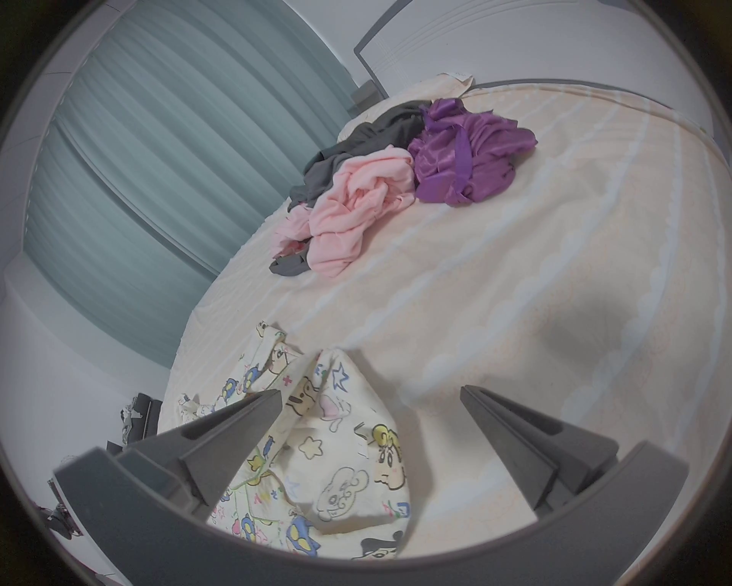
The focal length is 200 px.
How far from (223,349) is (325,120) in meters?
1.538

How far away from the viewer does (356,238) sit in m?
0.248

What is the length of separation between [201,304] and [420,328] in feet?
4.446

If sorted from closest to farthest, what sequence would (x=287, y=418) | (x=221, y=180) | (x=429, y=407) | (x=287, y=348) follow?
(x=429, y=407) < (x=287, y=418) < (x=287, y=348) < (x=221, y=180)

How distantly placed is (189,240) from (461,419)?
1783 millimetres

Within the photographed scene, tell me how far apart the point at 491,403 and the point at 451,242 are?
0.158 m

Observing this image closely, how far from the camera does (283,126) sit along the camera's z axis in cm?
98.4

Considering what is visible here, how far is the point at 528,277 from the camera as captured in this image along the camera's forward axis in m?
0.122

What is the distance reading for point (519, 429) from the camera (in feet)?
0.153

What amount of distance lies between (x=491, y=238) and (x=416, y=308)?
0.095m

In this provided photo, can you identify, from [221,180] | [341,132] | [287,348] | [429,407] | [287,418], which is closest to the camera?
[429,407]

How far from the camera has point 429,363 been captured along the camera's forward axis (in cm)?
13.6

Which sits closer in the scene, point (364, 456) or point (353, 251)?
point (364, 456)

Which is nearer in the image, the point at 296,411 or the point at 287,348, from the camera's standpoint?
the point at 296,411

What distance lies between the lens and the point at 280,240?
337mm

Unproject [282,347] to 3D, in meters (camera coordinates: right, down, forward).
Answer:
(-0.107, 0.070, 0.240)

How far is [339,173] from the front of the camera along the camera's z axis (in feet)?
0.805

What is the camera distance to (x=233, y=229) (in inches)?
48.91

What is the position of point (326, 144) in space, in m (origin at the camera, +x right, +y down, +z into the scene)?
(-0.281, -1.073, 1.204)

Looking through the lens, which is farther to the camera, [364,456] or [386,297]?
[386,297]

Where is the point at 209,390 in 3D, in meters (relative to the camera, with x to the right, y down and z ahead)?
(-0.342, 0.213, 0.337)

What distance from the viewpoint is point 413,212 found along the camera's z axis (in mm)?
253

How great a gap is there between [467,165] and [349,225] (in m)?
0.156
